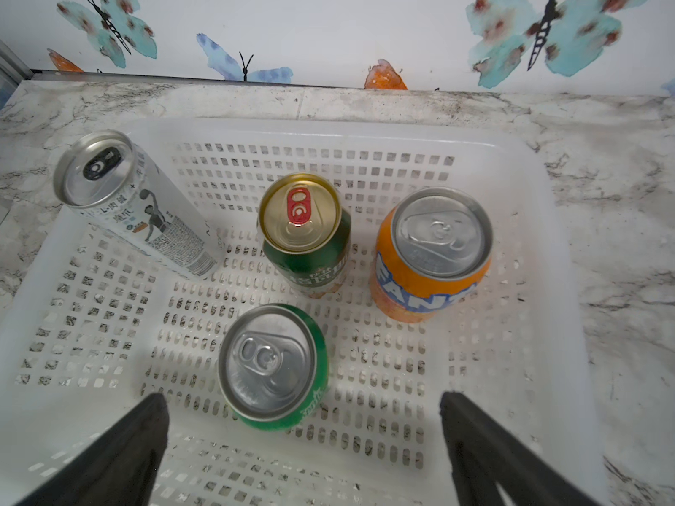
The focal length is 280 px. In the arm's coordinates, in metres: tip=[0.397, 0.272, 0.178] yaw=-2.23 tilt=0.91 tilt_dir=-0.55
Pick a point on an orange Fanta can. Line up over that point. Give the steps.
Orange Fanta can: pixel (434, 238)
Going straight down, the gripper lands at: (313, 407)
Error right in the picture ≈ 0.070 m
Error up in the picture ≈ 0.080 m
Picture right, in the arm's axes = (cos(yaw), sin(yaw)) = (cos(-2.23), sin(-2.23)) = (-0.612, -0.790)
Picture up, in the arm's axes = (-sin(yaw), cos(yaw)) = (0.790, -0.612)
Move = error right · picture right + error up · picture up = 0.070 · (-0.612, -0.790) + 0.080 · (0.790, -0.612) = (0.020, -0.104) m
Goal = tip + move = (0.397, 0.272) + (0.020, -0.104) = (0.417, 0.168) m
Length of the move = √(0.020² + (-0.104)²) = 0.106 m
Lined up to begin with (within 0.02 m)? 0.106 ≥ 0.02, so no
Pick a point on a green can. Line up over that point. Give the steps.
Green can: pixel (274, 359)
Going straight down, the gripper lands at: (313, 407)
Error right in the picture ≈ -0.020 m
Error up in the picture ≈ 0.020 m
Picture right, in the arm's axes = (cos(yaw), sin(yaw)) = (cos(-2.23), sin(-2.23)) = (-0.612, -0.790)
Picture up, in the arm's axes = (-sin(yaw), cos(yaw)) = (0.790, -0.612)
Move = error right · picture right + error up · picture up = -0.020 · (-0.612, -0.790) + 0.020 · (0.790, -0.612) = (0.028, 0.004) m
Goal = tip + move = (0.397, 0.272) + (0.028, 0.004) = (0.425, 0.276) m
Length of the move = √(0.028² + 0.004²) = 0.028 m
Lined up to begin with (within 0.02 m)? 0.028 ≥ 0.02, so no
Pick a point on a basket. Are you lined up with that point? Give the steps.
Basket: pixel (111, 331)
Going straight down, the gripper lands at: (313, 407)
Error right in the picture ≈ -0.175 m
Error up in the picture ≈ 0.048 m
Picture right, in the arm's axes = (cos(yaw), sin(yaw)) = (cos(-2.23), sin(-2.23)) = (-0.612, -0.790)
Picture up, in the arm's axes = (-sin(yaw), cos(yaw)) = (0.790, -0.612)
Move = error right · picture right + error up · picture up = -0.175 · (-0.612, -0.790) + 0.048 · (0.790, -0.612) = (0.145, 0.109) m
Goal = tip + move = (0.397, 0.272) + (0.145, 0.109) = (0.542, 0.381) m
Length of the move = √(0.145² + 0.109²) = 0.181 m
Lined up (within 0.02 m)? 0.181 ≥ 0.02, so no
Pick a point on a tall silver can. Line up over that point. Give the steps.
Tall silver can: pixel (111, 183)
Going straight down, the gripper lands at: (313, 407)
Error right in the picture ≈ -0.113 m
Error up in the picture ≈ 0.108 m
Picture right, in the arm's axes = (cos(yaw), sin(yaw)) = (cos(-2.23), sin(-2.23)) = (-0.612, -0.790)
Picture up, in the arm's axes = (-sin(yaw), cos(yaw)) = (0.790, -0.612)
Move = error right · picture right + error up · picture up = -0.113 · (-0.612, -0.790) + 0.108 · (0.790, -0.612) = (0.154, 0.023) m
Goal = tip + move = (0.397, 0.272) + (0.154, 0.023) = (0.551, 0.295) m
Length of the move = √(0.154² + 0.023²) = 0.156 m
Lined up to begin with (within 0.02 m)? 0.156 ≥ 0.02, so no
